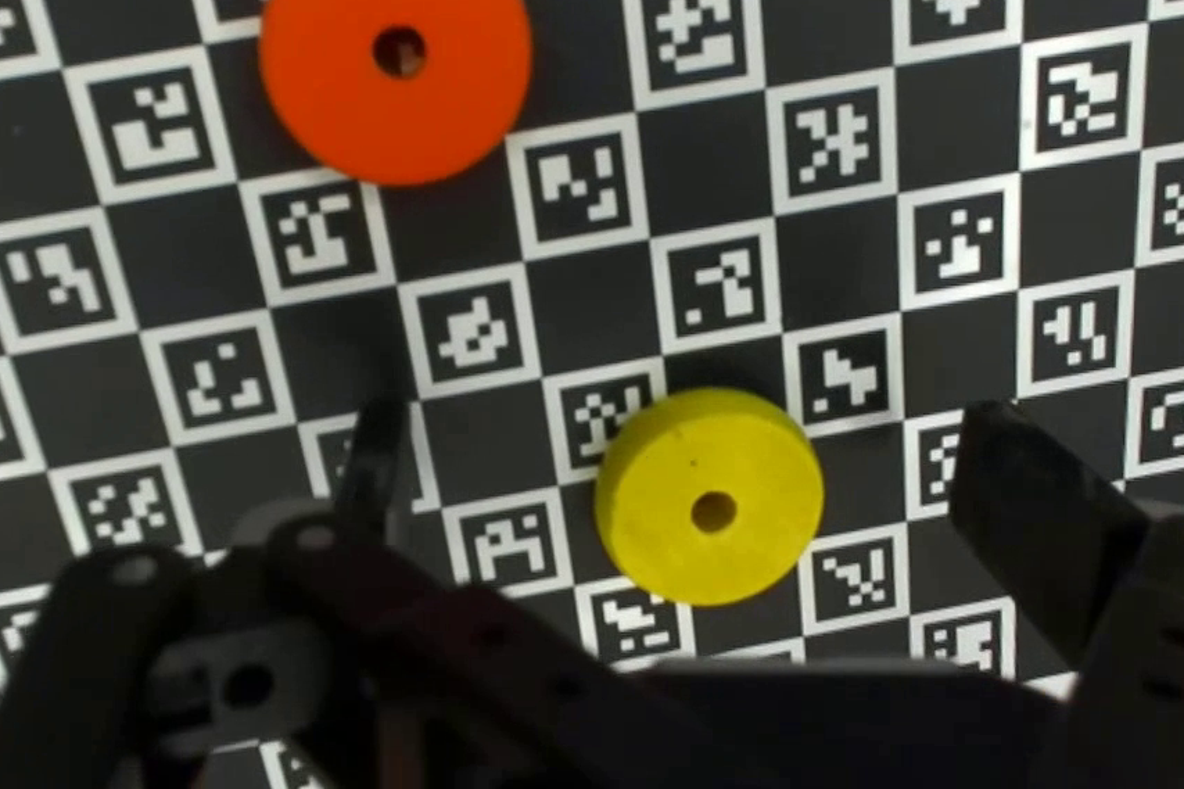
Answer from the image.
<question>Interpolating halfway from the round orange block at pixel <395, 49> toward the round yellow block at pixel <709, 486>, is the new point to the left or right of where you started?</question>
<answer>right</answer>
<question>If the round yellow block at pixel <709, 486> is nudged a bit to the right in the camera view, does the horizontal gap between it and the round orange block at pixel <395, 49> shrink?</question>
<answer>no</answer>
<question>After turning the picture upside down, would the round yellow block at pixel <709, 486> end up nearer the top edge than the round orange block at pixel <395, 49>?</question>
<answer>yes</answer>
